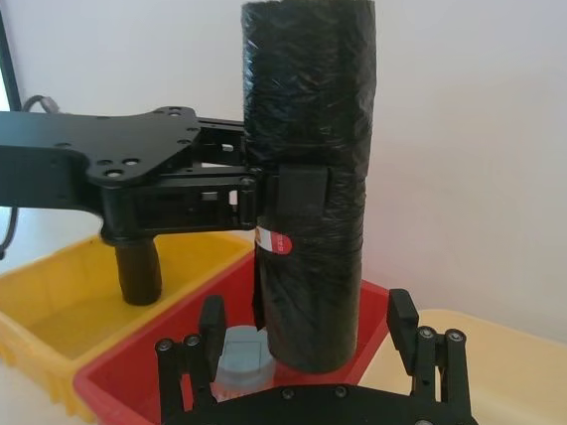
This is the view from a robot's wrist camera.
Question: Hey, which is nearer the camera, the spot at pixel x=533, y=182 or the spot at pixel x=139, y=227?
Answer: the spot at pixel x=139, y=227

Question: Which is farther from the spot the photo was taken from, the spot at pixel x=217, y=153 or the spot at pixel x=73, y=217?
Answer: the spot at pixel x=73, y=217

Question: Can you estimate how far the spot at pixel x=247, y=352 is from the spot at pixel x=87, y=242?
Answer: 278 millimetres

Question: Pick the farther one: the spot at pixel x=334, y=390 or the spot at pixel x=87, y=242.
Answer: the spot at pixel x=87, y=242

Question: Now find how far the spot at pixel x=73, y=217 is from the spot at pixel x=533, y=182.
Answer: 675 millimetres

